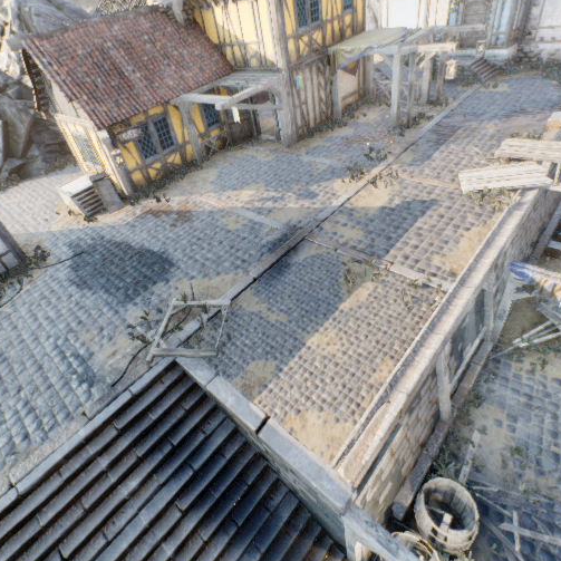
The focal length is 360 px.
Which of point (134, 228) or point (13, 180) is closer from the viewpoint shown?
point (134, 228)

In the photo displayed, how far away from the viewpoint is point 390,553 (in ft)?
17.2

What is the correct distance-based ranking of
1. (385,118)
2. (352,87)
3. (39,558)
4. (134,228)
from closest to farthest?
(39,558) < (134,228) < (385,118) < (352,87)

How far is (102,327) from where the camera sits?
8588mm

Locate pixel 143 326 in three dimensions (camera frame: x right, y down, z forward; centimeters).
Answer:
(-330, 107, 843)

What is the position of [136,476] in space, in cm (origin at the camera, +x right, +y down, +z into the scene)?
(-267, 358, 672)

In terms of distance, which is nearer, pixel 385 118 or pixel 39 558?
pixel 39 558

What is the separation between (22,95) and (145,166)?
981cm

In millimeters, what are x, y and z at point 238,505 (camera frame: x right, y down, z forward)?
(-845, 4288, 7222)

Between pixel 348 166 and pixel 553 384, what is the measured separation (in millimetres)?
8490

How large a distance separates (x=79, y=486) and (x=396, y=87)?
50.5 feet

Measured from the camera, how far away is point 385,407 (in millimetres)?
6339

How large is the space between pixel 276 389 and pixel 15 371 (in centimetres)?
608

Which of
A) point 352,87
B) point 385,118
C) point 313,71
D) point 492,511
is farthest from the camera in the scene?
point 352,87

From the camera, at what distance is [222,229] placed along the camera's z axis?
11.0 meters

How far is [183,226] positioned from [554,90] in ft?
52.4

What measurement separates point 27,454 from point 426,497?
794 centimetres

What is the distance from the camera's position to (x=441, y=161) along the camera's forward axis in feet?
39.6

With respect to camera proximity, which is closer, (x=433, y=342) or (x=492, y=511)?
(x=433, y=342)

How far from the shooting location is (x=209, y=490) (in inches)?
280

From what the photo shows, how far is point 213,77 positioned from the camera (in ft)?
44.8

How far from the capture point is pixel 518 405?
944 cm

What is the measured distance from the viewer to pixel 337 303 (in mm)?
8172
